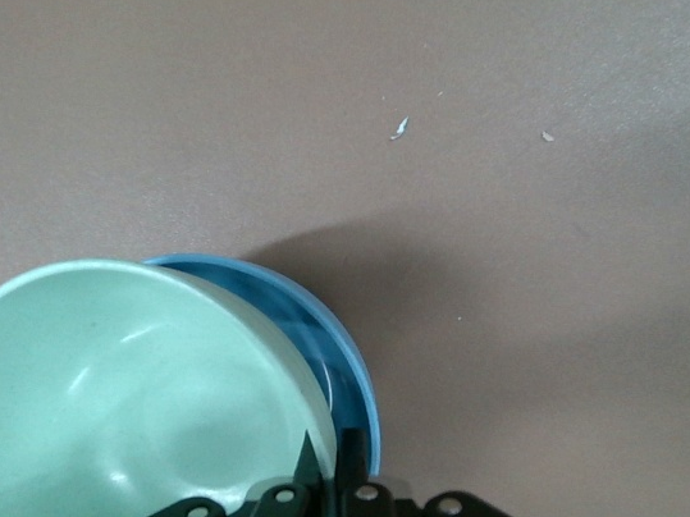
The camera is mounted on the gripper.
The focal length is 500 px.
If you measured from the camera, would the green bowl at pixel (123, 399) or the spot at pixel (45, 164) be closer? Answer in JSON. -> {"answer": "green bowl at pixel (123, 399)"}
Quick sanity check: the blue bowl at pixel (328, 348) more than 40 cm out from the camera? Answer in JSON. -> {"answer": false}
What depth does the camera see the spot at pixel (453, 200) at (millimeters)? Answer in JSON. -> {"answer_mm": 206}
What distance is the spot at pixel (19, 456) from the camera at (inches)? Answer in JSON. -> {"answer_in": 6}
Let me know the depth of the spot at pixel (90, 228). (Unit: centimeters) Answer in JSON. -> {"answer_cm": 25}
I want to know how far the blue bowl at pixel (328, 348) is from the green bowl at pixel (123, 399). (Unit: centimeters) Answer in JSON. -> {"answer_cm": 8}
